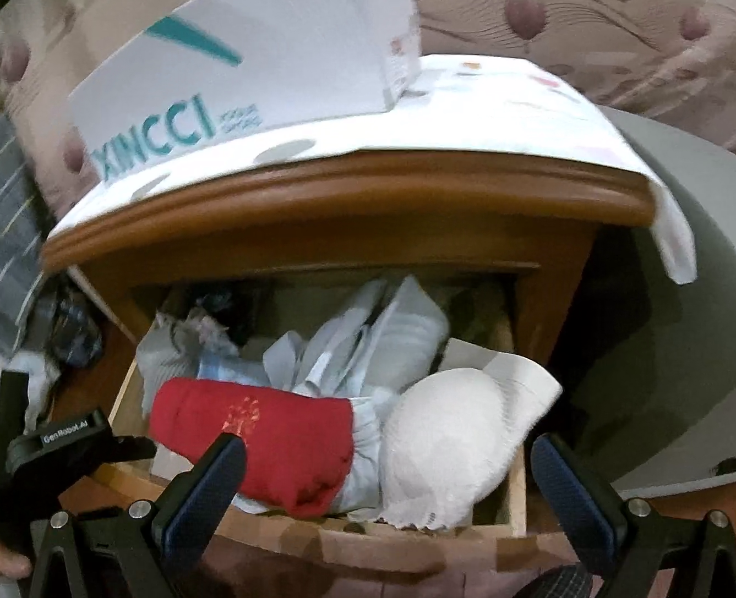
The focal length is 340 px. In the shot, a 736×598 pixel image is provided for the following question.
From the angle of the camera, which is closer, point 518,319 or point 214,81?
point 214,81

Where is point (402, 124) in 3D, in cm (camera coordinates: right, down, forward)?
(1.6, -8.9, 15.6)

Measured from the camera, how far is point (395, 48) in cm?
18.1

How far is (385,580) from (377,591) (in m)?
0.024

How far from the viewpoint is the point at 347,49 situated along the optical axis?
0.499ft

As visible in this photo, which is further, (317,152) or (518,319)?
(518,319)

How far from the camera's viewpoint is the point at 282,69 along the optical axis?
0.162 meters

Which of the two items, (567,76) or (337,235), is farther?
(567,76)

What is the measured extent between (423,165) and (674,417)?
25.9 centimetres

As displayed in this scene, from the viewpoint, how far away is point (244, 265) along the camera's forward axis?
0.743ft

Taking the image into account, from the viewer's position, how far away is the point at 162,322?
31.0 cm

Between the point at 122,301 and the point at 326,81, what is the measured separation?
0.301 m

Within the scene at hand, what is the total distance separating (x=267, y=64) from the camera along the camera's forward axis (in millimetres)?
159

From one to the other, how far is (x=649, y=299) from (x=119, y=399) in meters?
0.514

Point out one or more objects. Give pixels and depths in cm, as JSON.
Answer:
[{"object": "wooden nightstand", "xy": [348, 195], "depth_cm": 14.2}]

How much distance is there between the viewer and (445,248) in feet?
0.634

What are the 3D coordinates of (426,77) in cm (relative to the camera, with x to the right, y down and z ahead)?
(5.1, -21.6, 27.3)

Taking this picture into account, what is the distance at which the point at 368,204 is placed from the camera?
0.468ft
